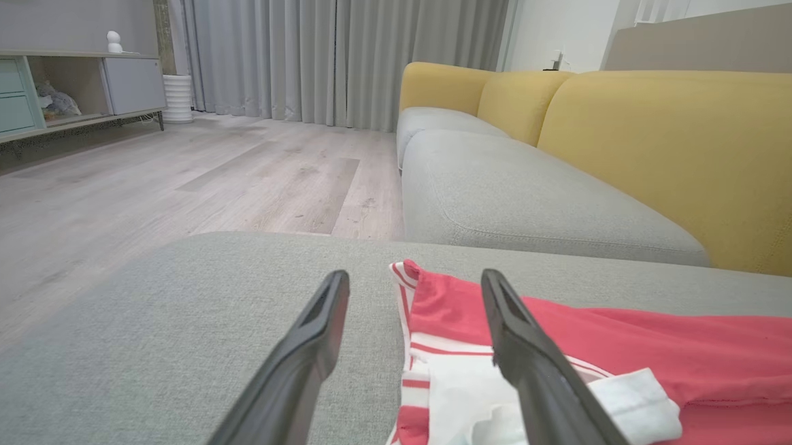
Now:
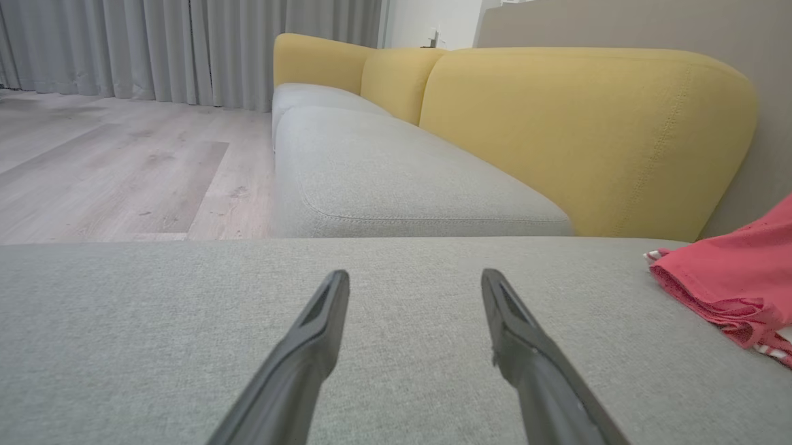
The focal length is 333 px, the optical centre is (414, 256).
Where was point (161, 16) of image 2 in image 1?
[313, 52]
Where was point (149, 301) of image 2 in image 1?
[371, 277]
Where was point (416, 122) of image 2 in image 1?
[534, 143]
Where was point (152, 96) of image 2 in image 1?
[299, 118]
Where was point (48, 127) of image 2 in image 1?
[227, 142]
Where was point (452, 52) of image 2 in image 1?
[579, 75]
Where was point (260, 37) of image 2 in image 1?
[391, 65]
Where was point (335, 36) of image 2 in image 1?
[457, 61]
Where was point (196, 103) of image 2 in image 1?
[333, 124]
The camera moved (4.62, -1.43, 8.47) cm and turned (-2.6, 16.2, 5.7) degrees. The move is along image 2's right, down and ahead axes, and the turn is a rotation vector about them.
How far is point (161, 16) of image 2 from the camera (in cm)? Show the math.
In image 1: (313, 52)
Lens distortion: too large to triangulate
Estimated depth ≈ 252.4 cm
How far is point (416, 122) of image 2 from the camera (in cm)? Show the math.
In image 1: (534, 143)
Lens distortion: small
Without the rotation = (534, 143) rotated by (2.6, -16.2, -5.7) degrees = (424, 126)
Disparity in x = 424 − 416 = 8 px, too small to triangulate
Estimated depth ≈ 157.4 cm
